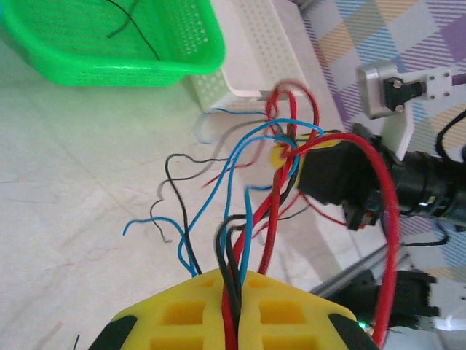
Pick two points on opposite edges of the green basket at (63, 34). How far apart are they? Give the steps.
Actual span: about 24.7 cm
Edges: (18, 43), (223, 43)
Apparent span = 223 - 18 = 205 px
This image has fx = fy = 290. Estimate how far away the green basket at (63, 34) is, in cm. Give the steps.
Depth = focal length * actual span / apparent span = 290 * 24.7 / 205 = 34.9 cm
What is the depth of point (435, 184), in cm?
23.5
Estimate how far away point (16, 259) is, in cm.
27.3
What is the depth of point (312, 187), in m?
0.256
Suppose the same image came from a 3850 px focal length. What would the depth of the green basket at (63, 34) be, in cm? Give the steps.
Depth = focal length * actual span / apparent span = 3850 * 24.7 / 205 = 463.9 cm
